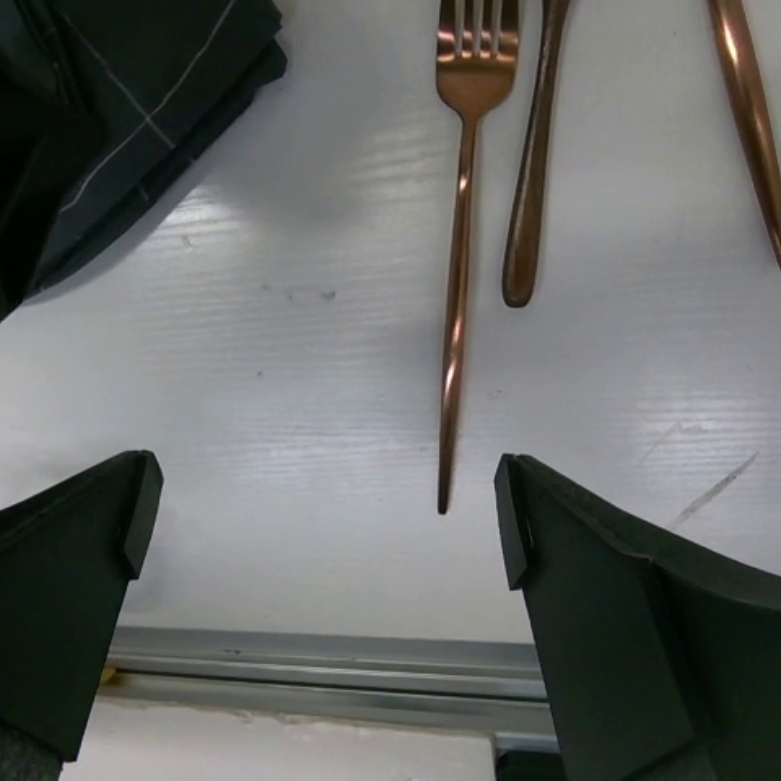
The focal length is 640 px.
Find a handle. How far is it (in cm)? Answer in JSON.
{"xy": [471, 126], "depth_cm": 21.9}
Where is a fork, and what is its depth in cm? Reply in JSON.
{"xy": [477, 36], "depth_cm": 20.9}
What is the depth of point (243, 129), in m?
0.24
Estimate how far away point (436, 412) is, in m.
0.26
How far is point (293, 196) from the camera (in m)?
0.25
